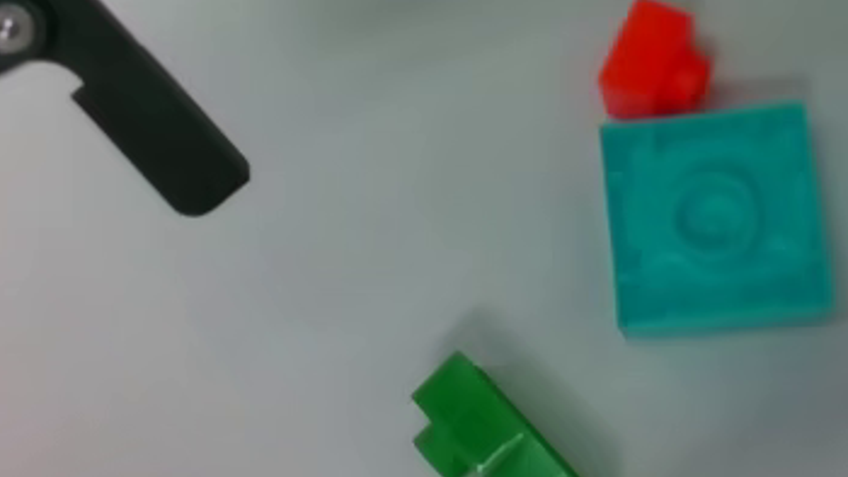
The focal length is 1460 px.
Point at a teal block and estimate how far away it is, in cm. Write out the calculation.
Pixel: (718, 214)
Opposite edges: (708, 111), (728, 331)
Apparent span = √((728 − 708)² + (331 − 111)²) = 221 px
Real span ≈ 3.3 cm
Distance from the camera = focal length × real span ÷ apparent span = 1460 × 3.3 ÷ 221 = 21.8 cm
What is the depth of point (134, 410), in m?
0.22
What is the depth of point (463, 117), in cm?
23.5
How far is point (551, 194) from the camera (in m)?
0.23
